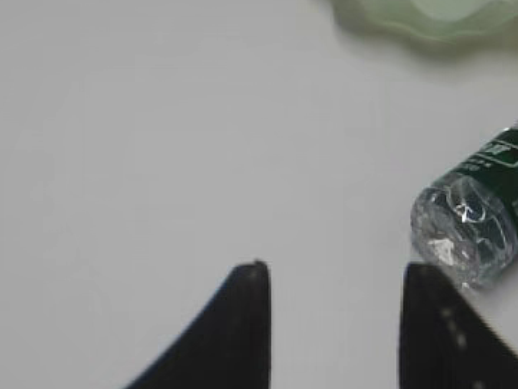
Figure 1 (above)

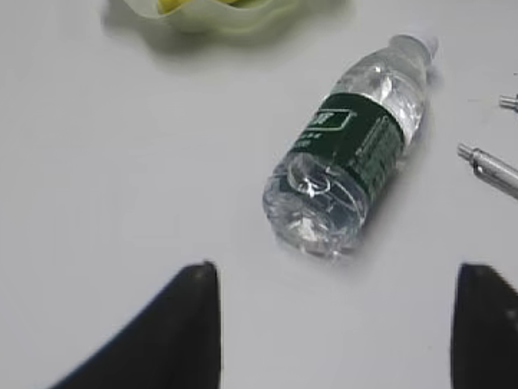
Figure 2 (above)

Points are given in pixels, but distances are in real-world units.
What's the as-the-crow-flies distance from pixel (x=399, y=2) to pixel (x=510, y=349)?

It's about 49cm.

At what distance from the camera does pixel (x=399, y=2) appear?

Depth: 54cm.

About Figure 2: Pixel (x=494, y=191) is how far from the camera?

Pixel (x=494, y=191) sits about 42cm away.

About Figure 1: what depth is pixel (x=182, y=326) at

It's about 39cm away.

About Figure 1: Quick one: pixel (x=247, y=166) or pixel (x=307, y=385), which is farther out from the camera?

Pixel (x=247, y=166).

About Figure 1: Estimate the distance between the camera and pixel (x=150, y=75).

It's roughly 51cm from the lens.

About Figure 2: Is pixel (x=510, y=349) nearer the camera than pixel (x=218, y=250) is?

Yes.

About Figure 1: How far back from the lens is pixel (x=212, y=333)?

9cm or so.

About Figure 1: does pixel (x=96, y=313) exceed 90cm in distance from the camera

No.

